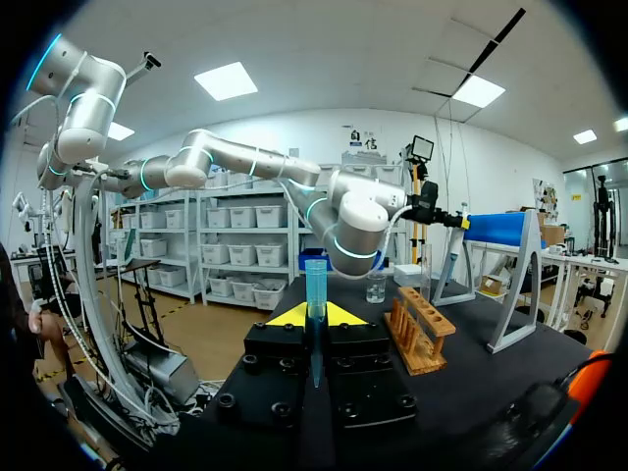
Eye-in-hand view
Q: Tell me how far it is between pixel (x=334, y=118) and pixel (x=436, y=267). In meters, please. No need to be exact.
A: 2.5
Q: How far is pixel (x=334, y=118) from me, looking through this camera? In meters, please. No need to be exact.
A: 2.6
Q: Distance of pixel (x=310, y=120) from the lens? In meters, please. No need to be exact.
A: 2.6
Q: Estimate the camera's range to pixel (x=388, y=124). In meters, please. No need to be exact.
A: 2.5
